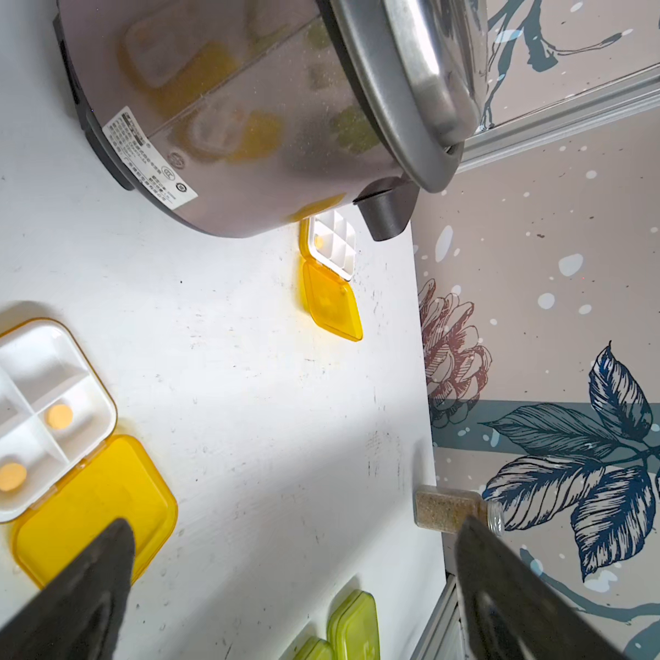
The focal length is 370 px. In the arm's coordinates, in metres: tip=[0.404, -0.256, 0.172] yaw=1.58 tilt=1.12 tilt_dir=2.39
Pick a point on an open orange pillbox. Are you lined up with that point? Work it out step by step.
Open orange pillbox: pixel (12, 418)
Spot straight below the gripper: (50, 482)
Error right in the image ≈ -0.017 m
Error up in the image ≈ 0.027 m
Image right, in the arm's axes = (cos(yaw), sin(yaw)) = (cos(1.58), sin(1.58)) = (-0.009, 1.000)
Image up, in the arm's axes = (-sin(yaw), cos(yaw)) = (-1.000, -0.009)
Move = error right × image right + error up × image up = -0.017 × (-0.009, 1.000) + 0.027 × (-1.000, -0.009) = (-0.027, -0.017) m
Goal = tip + move = (0.404, -0.256) + (-0.027, -0.017) = (0.377, -0.273) m
Length of the move = √((-0.027)² + (-0.017)²) = 0.032 m
Lined up (within 0.02 m)? 0.032 ≥ 0.02, so no
